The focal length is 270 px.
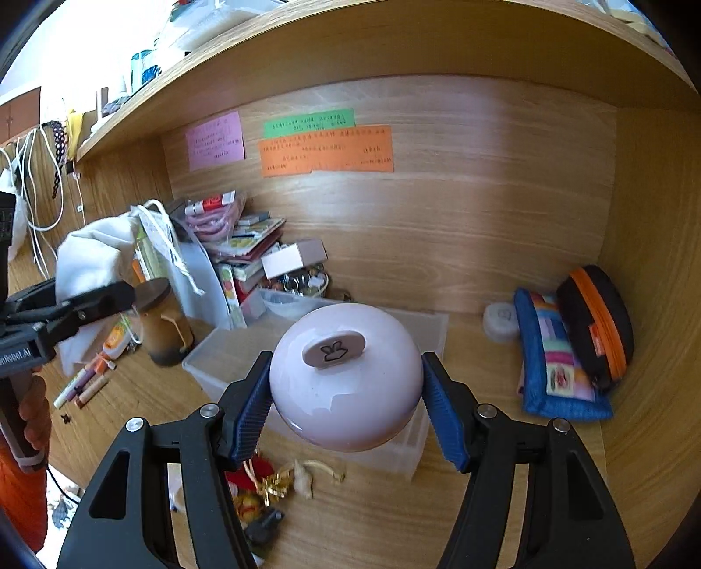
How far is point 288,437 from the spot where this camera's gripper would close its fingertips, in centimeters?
18.1

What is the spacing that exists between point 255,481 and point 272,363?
15.9 centimetres

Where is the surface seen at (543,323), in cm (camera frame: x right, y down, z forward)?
(23.5, 3.9, 25.9)

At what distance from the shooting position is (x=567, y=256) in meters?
0.286

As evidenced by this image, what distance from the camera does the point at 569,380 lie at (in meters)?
0.197

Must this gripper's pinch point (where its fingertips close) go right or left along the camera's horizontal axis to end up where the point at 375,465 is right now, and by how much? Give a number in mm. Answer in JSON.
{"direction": "right", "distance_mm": 25}

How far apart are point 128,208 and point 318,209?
38.2 centimetres

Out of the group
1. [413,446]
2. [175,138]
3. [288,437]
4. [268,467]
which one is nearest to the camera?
[413,446]

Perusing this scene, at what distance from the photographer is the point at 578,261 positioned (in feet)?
0.917

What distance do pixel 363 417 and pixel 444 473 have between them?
0.654 feet

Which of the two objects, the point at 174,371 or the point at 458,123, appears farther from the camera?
the point at 174,371

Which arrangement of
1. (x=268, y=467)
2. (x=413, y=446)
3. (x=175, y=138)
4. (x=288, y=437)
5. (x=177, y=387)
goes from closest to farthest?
(x=413, y=446)
(x=268, y=467)
(x=288, y=437)
(x=177, y=387)
(x=175, y=138)

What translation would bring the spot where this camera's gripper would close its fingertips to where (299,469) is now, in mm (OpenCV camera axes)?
(-45, 131, 82)

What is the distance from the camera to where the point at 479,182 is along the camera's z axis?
294mm

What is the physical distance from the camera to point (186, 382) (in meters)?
0.319

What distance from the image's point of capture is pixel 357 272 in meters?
0.431

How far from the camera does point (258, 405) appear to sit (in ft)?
0.280

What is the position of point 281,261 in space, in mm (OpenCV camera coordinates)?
(-93, -42, 379)

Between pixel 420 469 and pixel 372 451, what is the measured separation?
7.1cm

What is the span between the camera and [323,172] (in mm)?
361

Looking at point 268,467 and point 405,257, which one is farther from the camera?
point 405,257

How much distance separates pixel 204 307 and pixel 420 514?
434mm

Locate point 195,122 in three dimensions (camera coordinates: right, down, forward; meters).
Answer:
(-0.276, -0.307, 0.365)

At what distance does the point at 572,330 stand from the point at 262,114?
0.507 m

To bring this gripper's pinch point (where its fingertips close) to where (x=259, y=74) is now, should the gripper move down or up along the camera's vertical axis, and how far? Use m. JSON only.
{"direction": "up", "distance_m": 0.244}

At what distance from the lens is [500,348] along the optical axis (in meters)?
0.326

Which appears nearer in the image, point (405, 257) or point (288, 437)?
point (288, 437)
